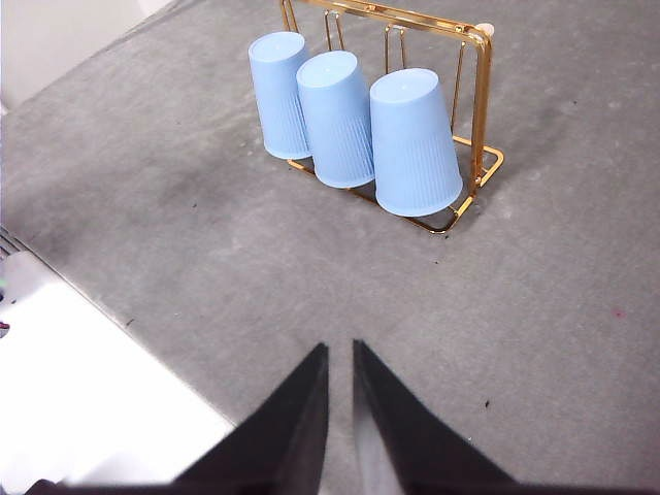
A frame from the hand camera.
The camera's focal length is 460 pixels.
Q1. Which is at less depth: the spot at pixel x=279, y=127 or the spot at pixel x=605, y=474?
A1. the spot at pixel x=605, y=474

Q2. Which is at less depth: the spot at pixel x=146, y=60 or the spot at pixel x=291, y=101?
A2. the spot at pixel x=291, y=101

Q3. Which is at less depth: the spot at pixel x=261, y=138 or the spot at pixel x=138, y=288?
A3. the spot at pixel x=138, y=288

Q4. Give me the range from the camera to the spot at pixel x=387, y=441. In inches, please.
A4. 3.0 in

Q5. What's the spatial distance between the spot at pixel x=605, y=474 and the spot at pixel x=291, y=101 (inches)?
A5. 15.7 in

